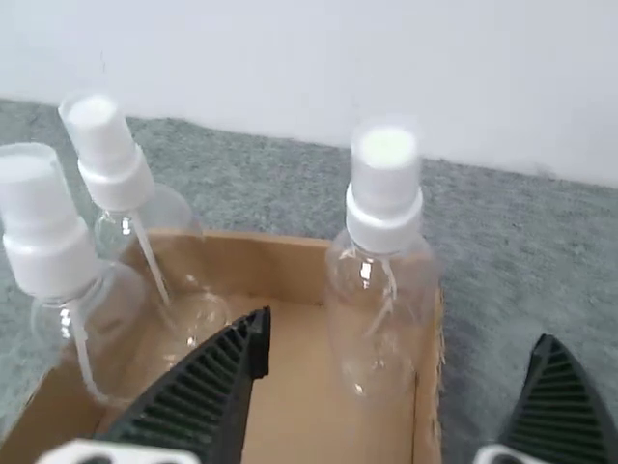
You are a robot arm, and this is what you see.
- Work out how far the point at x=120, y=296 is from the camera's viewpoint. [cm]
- 15 cm or so.
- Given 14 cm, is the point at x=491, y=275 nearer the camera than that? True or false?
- false
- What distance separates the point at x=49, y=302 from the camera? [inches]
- Roughly 5 in from the viewpoint.
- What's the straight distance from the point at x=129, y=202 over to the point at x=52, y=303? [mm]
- Around 42 mm, point to point.
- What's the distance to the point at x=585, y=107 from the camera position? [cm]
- It's about 27 cm away.
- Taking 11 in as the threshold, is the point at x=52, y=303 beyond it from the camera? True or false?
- false
